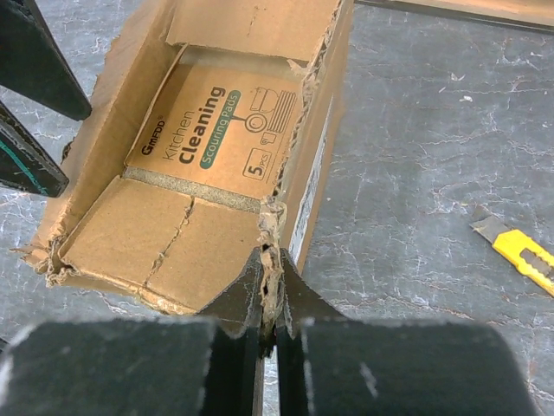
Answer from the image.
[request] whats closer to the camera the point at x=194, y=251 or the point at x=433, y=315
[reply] The point at x=194, y=251
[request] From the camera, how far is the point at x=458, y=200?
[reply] 27.3 cm
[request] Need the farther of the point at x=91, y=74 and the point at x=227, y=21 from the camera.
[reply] The point at x=91, y=74
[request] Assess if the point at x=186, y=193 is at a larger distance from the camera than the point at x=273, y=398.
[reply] No
